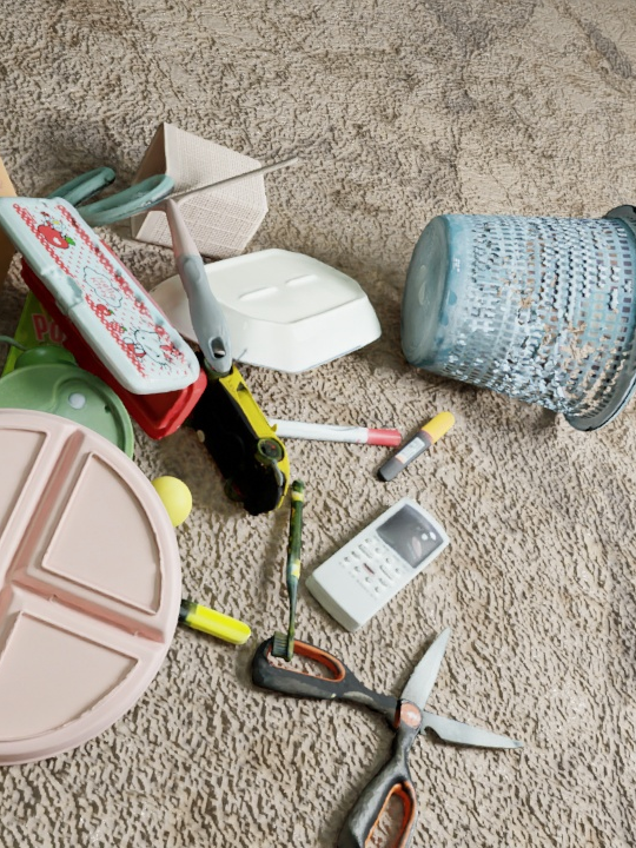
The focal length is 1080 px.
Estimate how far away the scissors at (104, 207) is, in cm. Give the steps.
Edge pixels: (46, 197), (174, 183)
Real size across the view ≈ 11.7 cm
Apparent size = √((174 - 46)² + (197 - 183)²) = 129 px
Distance from the camera = focal length × real size / apparent size = 1080 × 11.7 / 129 = 98.0 cm
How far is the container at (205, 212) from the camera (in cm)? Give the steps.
Edge pixels: (135, 173), (261, 225)
Real size across the view ≈ 13.3 cm
Apparent size = √((261 - 135)² + (225 - 173)²) = 136 px
Distance from the camera = focal length × real size / apparent size = 1080 × 13.3 / 136 = 105.6 cm
